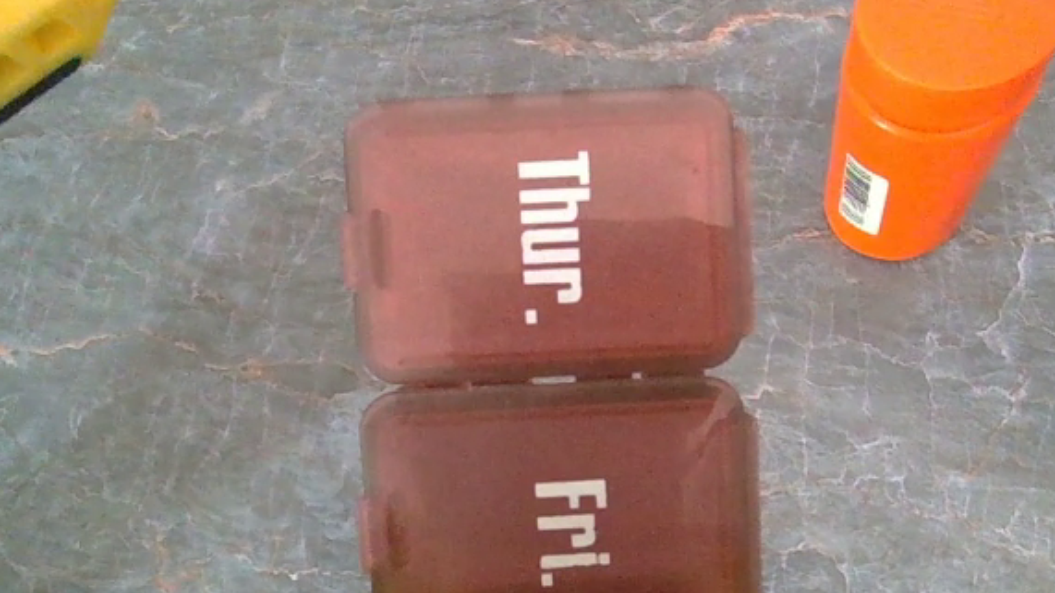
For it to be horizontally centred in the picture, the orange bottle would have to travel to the left.
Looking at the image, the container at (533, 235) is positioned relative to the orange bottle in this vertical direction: down.
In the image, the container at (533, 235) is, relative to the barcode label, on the left.
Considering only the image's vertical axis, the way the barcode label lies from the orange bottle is down.
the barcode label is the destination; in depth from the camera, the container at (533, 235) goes farther
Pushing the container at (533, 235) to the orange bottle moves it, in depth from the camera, farther
